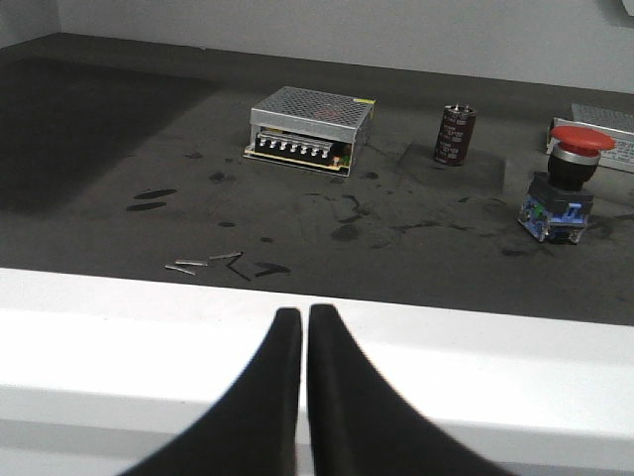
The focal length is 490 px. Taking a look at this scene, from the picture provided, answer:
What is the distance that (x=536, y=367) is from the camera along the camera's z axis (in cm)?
20.1

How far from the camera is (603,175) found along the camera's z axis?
491 millimetres

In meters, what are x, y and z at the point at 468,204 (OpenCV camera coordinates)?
(0.133, -0.012, 0.393)

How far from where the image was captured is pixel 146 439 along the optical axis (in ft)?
0.603

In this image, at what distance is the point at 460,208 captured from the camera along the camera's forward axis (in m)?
0.386

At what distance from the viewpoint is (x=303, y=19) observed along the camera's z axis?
86.2 cm

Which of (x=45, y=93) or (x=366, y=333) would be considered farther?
(x=45, y=93)

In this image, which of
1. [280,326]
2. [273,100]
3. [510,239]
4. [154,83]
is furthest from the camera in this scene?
[154,83]

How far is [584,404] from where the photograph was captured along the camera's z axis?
18.9 centimetres

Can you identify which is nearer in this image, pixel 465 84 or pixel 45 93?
pixel 45 93

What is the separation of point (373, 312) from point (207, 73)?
0.578 m

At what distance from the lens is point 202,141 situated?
1.518 feet

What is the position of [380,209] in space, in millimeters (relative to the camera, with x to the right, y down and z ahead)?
(59, -7, 369)

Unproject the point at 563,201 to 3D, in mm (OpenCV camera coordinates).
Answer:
(177, -12, 334)

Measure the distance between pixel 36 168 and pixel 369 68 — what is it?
637 mm

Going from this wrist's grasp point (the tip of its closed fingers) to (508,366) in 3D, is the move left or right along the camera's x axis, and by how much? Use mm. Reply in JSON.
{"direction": "right", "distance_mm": 84}

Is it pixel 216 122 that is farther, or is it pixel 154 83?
pixel 154 83

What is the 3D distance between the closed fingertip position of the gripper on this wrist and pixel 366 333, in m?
0.093

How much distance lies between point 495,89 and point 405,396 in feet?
2.437

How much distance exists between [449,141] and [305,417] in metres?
0.393

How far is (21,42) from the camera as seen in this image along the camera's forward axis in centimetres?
78.1

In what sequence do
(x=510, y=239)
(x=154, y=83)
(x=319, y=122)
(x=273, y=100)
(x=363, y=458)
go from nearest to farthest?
(x=363, y=458)
(x=510, y=239)
(x=319, y=122)
(x=273, y=100)
(x=154, y=83)

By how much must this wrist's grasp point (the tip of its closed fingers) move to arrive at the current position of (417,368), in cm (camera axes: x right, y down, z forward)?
(4.5, 2.9, 7.5)

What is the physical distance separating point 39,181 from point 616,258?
0.410 metres

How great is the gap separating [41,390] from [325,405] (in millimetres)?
140

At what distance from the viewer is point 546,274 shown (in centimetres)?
31.2

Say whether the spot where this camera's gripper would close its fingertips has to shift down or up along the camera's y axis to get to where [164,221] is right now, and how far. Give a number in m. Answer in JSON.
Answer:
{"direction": "up", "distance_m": 0.029}
